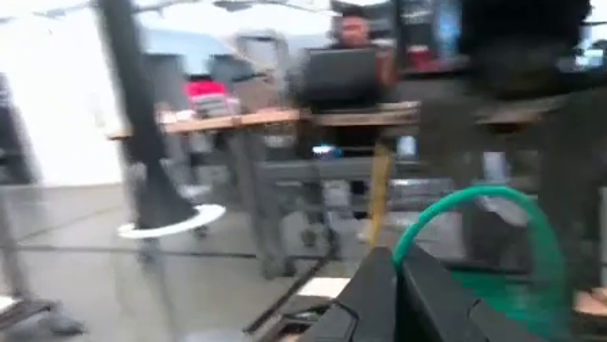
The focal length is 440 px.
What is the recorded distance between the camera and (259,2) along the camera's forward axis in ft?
16.06

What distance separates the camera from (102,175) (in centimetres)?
520.7

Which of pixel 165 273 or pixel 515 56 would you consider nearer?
pixel 515 56

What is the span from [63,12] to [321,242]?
12.045ft

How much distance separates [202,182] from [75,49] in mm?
2210

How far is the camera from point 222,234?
379.9cm

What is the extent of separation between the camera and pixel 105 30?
1.71 meters

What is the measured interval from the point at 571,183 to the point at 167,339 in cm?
231.9

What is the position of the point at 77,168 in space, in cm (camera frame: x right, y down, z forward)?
(-249.0, -1.5, 521.1)

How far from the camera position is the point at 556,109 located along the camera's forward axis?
15.6 centimetres

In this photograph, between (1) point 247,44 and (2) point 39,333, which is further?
(1) point 247,44

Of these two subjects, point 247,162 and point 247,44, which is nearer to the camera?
point 247,162

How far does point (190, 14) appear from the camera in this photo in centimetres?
487.6

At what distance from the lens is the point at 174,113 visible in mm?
3208

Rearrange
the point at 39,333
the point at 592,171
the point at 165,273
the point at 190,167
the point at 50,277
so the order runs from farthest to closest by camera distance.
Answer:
1. the point at 190,167
2. the point at 50,277
3. the point at 165,273
4. the point at 39,333
5. the point at 592,171

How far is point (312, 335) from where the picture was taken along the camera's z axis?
0.203ft

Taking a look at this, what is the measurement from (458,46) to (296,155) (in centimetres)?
259.3

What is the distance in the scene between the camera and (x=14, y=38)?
4912mm

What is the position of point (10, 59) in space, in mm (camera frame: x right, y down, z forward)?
(-3036, -1160, 5004)

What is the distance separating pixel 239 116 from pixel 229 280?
1019mm

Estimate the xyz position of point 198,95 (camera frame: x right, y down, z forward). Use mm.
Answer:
(-710, -514, 3151)

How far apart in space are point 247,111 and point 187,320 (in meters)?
1.25

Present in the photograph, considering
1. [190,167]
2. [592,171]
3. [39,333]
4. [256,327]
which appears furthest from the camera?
[190,167]
